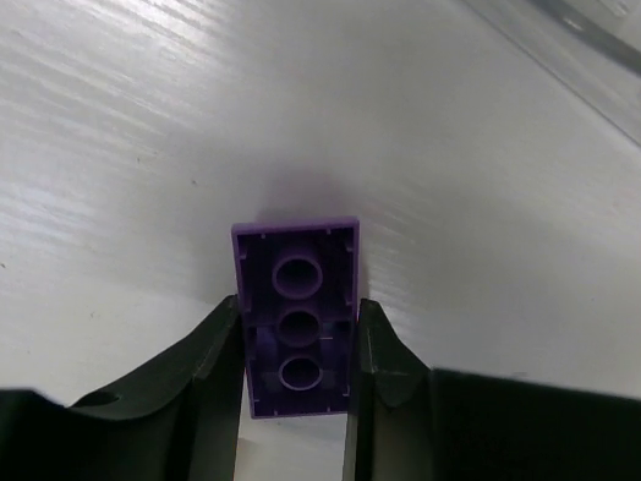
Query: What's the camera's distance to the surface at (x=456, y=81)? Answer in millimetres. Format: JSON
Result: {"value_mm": 131}
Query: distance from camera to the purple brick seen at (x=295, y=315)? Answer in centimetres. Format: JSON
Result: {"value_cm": 13.3}
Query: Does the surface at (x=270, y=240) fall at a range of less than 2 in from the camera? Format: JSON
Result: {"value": false}
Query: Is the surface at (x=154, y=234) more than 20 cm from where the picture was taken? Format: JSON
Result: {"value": false}
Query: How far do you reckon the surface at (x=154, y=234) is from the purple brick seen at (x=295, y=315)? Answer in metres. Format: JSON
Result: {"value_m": 0.048}
